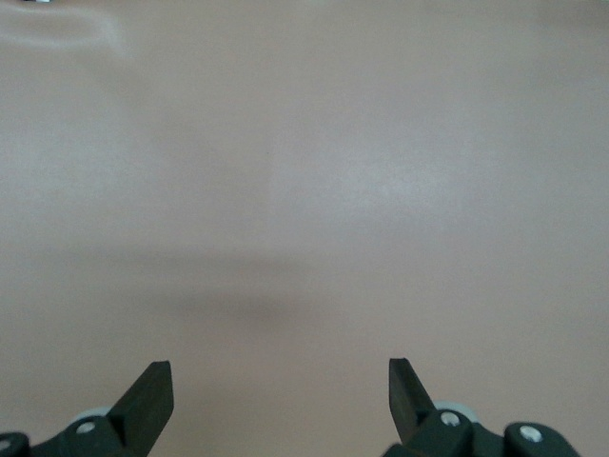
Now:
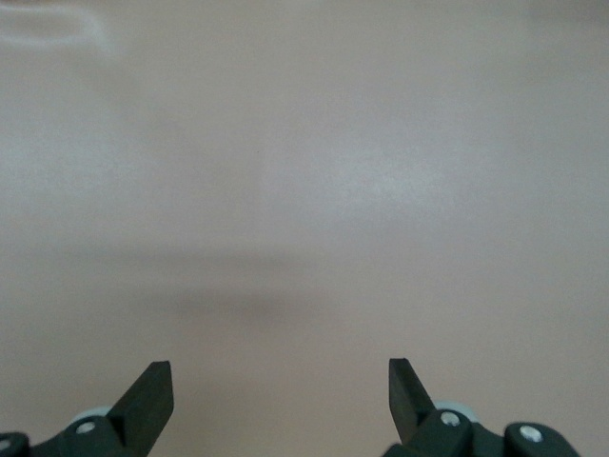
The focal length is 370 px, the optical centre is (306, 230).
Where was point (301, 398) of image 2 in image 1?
[306, 398]
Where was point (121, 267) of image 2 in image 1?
[130, 265]
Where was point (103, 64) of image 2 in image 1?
[115, 65]
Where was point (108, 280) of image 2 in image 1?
[117, 278]
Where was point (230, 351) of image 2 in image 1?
[237, 351]
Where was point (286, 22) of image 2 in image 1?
[297, 25]
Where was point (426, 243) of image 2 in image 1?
[433, 245]
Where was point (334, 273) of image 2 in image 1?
[341, 274]
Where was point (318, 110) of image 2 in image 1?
[327, 113]
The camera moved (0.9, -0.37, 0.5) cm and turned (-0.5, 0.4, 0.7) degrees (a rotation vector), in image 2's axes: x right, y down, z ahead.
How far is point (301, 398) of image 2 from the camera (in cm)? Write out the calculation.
Match in image 1: (306, 398)
Lens distortion: small
Without the rotation = (306, 398) rotated by (0.5, -0.4, -0.7) degrees = (305, 394)
Parallax in x = 305 - 301 = 4 px, too small to triangulate
Depth by eye ≈ 66.3 cm
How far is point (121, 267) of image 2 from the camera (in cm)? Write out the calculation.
Match in image 1: (130, 265)
Lens distortion: small
Without the rotation = (130, 265) rotated by (0.5, -0.4, -0.7) degrees = (127, 264)
Parallax in x = 127 - 121 = 6 px, too small to triangulate
Depth by eye ≈ 66.2 cm
